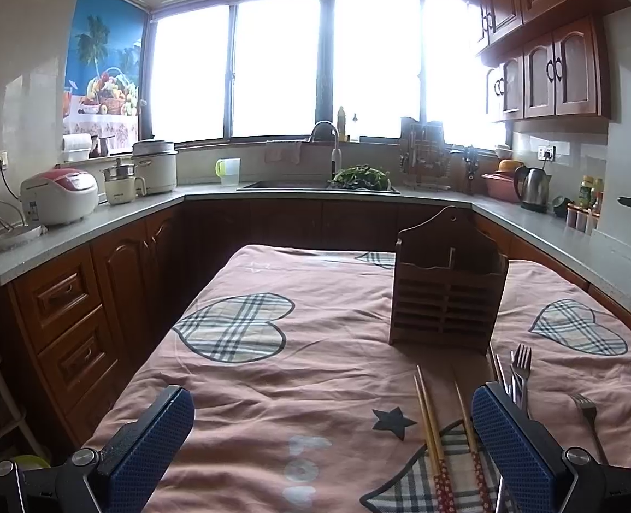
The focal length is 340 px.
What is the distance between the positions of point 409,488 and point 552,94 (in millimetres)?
1540

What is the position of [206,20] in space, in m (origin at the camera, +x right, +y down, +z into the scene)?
(-0.822, -1.784, 1.978)

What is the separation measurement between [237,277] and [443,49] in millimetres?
2229

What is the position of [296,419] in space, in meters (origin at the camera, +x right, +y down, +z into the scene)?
(-0.020, 0.157, 0.299)

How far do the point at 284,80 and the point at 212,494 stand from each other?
7.770 feet

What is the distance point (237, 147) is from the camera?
2075mm

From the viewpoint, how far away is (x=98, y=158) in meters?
1.543

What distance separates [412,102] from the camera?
6.766 ft

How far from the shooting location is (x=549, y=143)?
1.515 meters

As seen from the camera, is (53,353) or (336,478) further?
(53,353)

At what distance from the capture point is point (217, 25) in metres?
1.990

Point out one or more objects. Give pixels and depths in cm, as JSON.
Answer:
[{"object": "fork", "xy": [520, 359], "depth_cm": 37.5}, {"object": "chopsticks", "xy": [434, 454], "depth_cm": 25.0}, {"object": "pink tablecloth", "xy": [292, 367], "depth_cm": 37.9}]

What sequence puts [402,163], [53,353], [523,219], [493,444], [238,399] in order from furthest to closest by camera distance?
[402,163] > [523,219] > [53,353] > [238,399] > [493,444]

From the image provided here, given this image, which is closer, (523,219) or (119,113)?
(523,219)

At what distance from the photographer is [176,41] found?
80.36 inches

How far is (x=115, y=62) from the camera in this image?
5.581 feet

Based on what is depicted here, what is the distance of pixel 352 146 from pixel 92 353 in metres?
1.749

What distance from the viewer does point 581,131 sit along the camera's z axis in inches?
45.92
